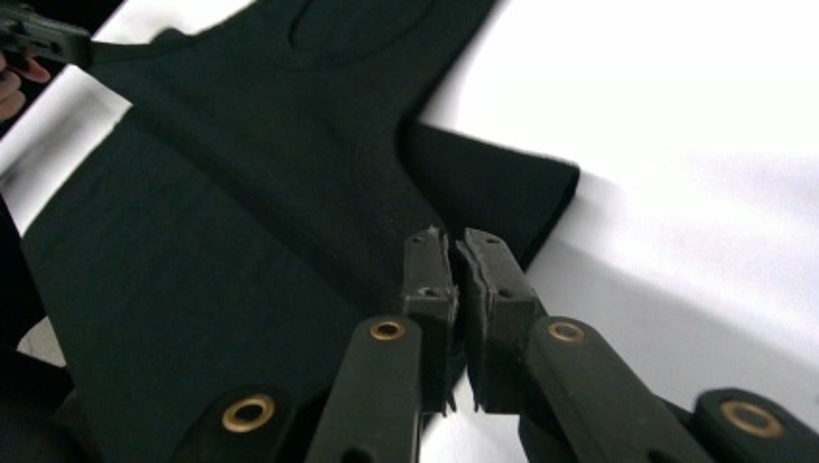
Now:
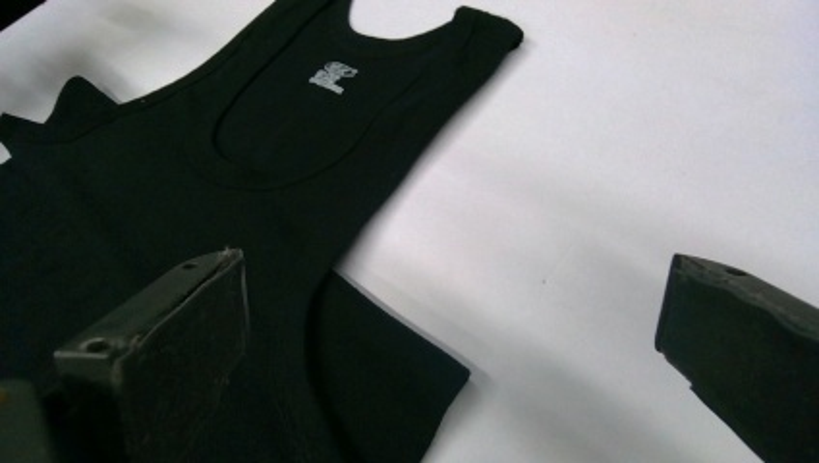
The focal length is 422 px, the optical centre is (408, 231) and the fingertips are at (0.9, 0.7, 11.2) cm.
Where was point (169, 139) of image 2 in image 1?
[248, 50]
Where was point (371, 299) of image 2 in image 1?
[457, 134]
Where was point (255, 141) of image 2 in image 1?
[329, 31]
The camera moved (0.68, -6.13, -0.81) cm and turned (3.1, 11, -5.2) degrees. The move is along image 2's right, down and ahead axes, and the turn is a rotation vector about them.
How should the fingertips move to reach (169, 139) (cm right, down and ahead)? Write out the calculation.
In image 1: (248, 50)
Lens distortion: small
Without the rotation = (248, 50) rotated by (-3.1, -11, 5.2) degrees = (170, 43)
Parallax in y = 43 - 139 = -96 px
Pixels from centre = 43 - 231 = -188 px
Depth = (focal length × move down - pixels from centre × move ahead) / parallax = (422 × (-6.13) - (-188) × (-0.81)) / (-96) = (-2586.86 - 152.28) / (-96) = -2739.14 / (-96) = 28.5 cm
Right of the camera ≈ -16.4 cm
Down from the camera ≈ -6.3 cm
From the fingertips = (right, down, depth) - fingertips = (-16.4, -6.3, 28.5) - (0.9, 0.7, 11.2) = (-17.3, -7.0, 17.3) cm
Between the fingers? no
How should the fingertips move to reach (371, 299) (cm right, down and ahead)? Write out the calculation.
In image 1: (457, 134)
Lens distortion: small
Without the rotation = (457, 134) rotated by (-3.1, -11, 5.2) degrees = (383, 159)
Parallax in y = 159 - 299 = -140 px
Pixels from centre = 159 - 231 = -72 px
Depth = (focal length × move down - pixels from centre × move ahead) / parallax = (422 × (-6.13) - (-72) × (-0.81)) / (-140) = (-2586.86 - 58.32) / (-140) = -2645.18 / (-140) = 18.9 cm
Right of the camera = (x - centre x) × depth / focal length = (371 - 408) × 18.9 / 422 = -1.7 cm
Down from the camera = (y - centre y) × depth / focal length = (299 - 231) × 18.9 / 422 = 3.0 cm
From the fingertips = (right, down, depth) - fingertips = (-1.7, 3.0, 18.9) - (0.9, 0.7, 11.2) = (-2.6, 2.3, 7.7) cm
Between the fingers? no
